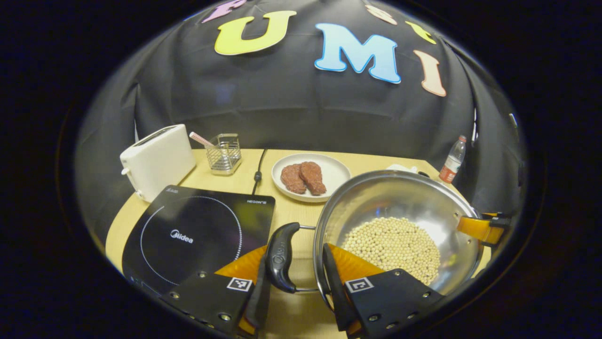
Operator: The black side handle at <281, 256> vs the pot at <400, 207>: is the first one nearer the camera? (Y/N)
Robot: Y.
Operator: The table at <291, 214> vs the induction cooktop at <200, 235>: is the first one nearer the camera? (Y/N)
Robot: N.
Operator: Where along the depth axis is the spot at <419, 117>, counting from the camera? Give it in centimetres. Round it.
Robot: Approx. 47 centimetres.
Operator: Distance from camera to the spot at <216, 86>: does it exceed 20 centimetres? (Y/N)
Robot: Y.
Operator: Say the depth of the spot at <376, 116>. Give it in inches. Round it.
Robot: Approx. 20 inches.
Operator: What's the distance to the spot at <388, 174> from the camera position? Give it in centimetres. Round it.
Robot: Approx. 21 centimetres.
